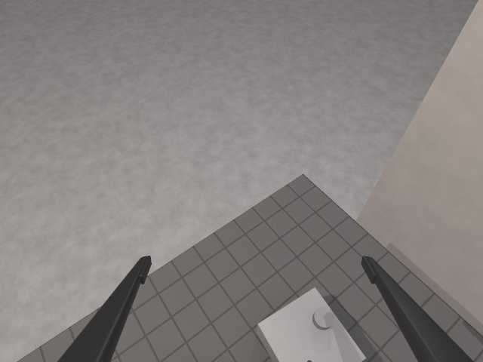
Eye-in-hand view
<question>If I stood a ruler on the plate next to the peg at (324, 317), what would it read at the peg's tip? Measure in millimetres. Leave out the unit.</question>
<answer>11</answer>
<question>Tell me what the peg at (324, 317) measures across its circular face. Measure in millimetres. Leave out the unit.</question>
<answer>19</answer>
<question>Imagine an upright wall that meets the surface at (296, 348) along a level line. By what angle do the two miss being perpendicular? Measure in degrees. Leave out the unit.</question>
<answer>0</answer>
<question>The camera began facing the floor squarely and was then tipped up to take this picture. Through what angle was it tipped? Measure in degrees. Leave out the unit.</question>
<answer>37</answer>
